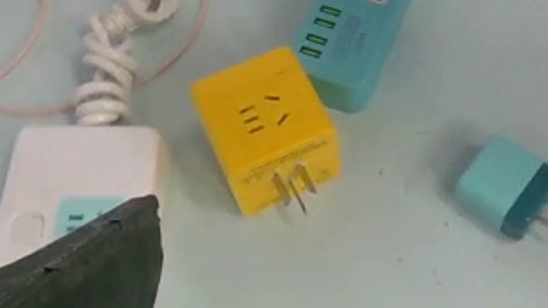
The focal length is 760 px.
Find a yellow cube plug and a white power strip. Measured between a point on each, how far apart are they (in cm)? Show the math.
Yellow cube plug: at (266, 122), depth: about 38.3 cm
White power strip: at (80, 166), depth: about 40.0 cm
Gap across the image: about 10.5 cm
Depth gap = 40.0 - 38.3 = 1.7 cm
Straight-line distance = sqrt(gap across the image^2 + depth gap^2) = sqrt(10.5^2 + 1.7^2) = 10.6 cm
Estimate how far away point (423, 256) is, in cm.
41.3
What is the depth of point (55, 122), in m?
0.446
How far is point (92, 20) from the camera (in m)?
0.448
